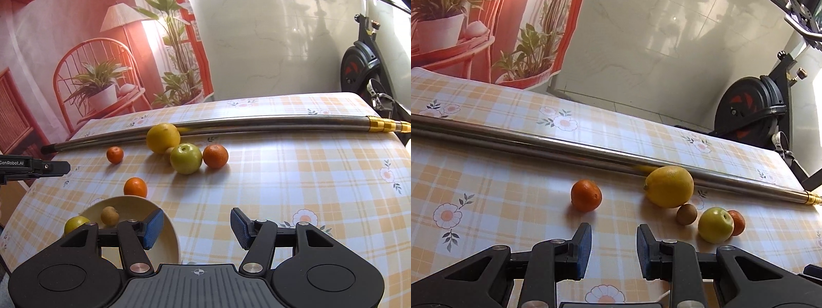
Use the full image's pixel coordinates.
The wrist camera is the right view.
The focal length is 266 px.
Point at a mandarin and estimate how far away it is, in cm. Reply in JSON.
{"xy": [585, 196], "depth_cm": 27.8}
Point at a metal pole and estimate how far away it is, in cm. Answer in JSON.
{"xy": [511, 137], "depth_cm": 30.5}
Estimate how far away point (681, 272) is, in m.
0.078
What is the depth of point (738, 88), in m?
1.327
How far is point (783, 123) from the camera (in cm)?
103.1
